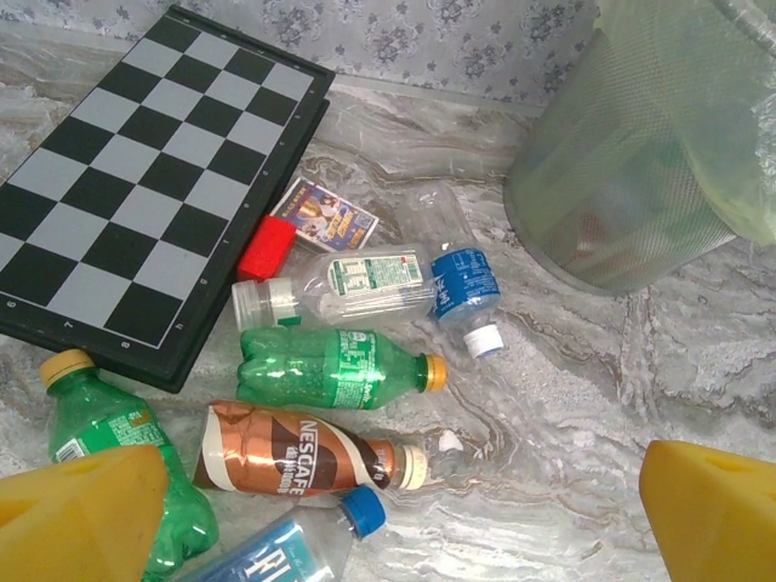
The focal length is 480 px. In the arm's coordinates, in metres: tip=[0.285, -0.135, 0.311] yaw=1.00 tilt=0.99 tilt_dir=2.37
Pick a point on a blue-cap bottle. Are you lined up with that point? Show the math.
Blue-cap bottle: pixel (292, 552)
Going straight down, the gripper lands at: (288, 532)
Error right in the image ≈ 0.003 m
Error up in the image ≈ -0.011 m
Image right, in the arm's axes = (cos(yaw), sin(yaw)) = (cos(1.00), sin(1.00)) = (0.540, 0.841)
Image up, in the arm's axes = (-sin(yaw), cos(yaw)) = (-0.841, 0.540)
Move = error right · image right + error up · image up = 0.003 · (0.540, 0.841) + (-0.011) · (-0.841, 0.540) = (0.011, -0.003) m
New position = tip + move = (0.285, -0.135) + (0.011, -0.003) = (0.296, -0.138) m
Length of the move = √(0.011² + (-0.003)²) = 0.011 m
Lined up (within 0.02 m)? 0.011 < 0.02, so yes
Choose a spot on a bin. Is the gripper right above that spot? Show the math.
Bin: pixel (606, 182)
Going straight down, the gripper lands at: (288, 532)
Error right in the image ≈ 0.228 m
Error up in the image ≈ 0.264 m
Image right, in the arm's axes = (cos(yaw), sin(yaw)) = (cos(1.00), sin(1.00)) = (0.540, 0.841)
Image up, in the arm's axes = (-sin(yaw), cos(yaw)) = (-0.841, 0.540)
Move = error right · image right + error up · image up = 0.228 · (0.540, 0.841) + 0.264 · (-0.841, 0.540) = (-0.099, 0.334) m
New position = tip + move = (0.285, -0.135) + (-0.099, 0.334) = (0.186, 0.199) m
Length of the move = √((-0.099)² + 0.334²) = 0.348 m
Lined up (within 0.02 m)? 0.348 ≥ 0.02, so no
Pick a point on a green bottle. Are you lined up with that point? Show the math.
Green bottle: pixel (329, 365)
Going straight down, the gripper lands at: (288, 532)
Error right in the image ≈ 0.016 m
Error up in the image ≈ 0.109 m
Image right, in the arm's axes = (cos(yaw), sin(yaw)) = (cos(1.00), sin(1.00)) = (0.540, 0.841)
Image up, in the arm's axes = (-sin(yaw), cos(yaw)) = (-0.841, 0.540)
Move = error right · image right + error up · image up = 0.016 · (0.540, 0.841) + 0.109 · (-0.841, 0.540) = (-0.083, 0.072) m
New position = tip + move = (0.285, -0.135) + (-0.083, 0.072) = (0.202, -0.063) m
Length of the move = √((-0.083)² + 0.072²) = 0.110 m
Lined up (within 0.02 m)? 0.110 ≥ 0.02, so no
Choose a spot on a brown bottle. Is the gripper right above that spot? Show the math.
Brown bottle: pixel (292, 450)
Going straight down, the gripper lands at: (288, 532)
Error right in the image ≈ -0.003 m
Error up in the image ≈ 0.048 m
Image right, in the arm's axes = (cos(yaw), sin(yaw)) = (cos(1.00), sin(1.00)) = (0.540, 0.841)
Image up, in the arm's axes = (-sin(yaw), cos(yaw)) = (-0.841, 0.540)
Move = error right · image right + error up · image up = -0.003 · (0.540, 0.841) + 0.048 · (-0.841, 0.540) = (-0.042, 0.023) m
New position = tip + move = (0.285, -0.135) + (-0.042, 0.023) = (0.243, -0.112) m
Length of the move = √((-0.042)² + 0.023²) = 0.048 m
Lined up (within 0.02 m)? 0.048 ≥ 0.02, so no
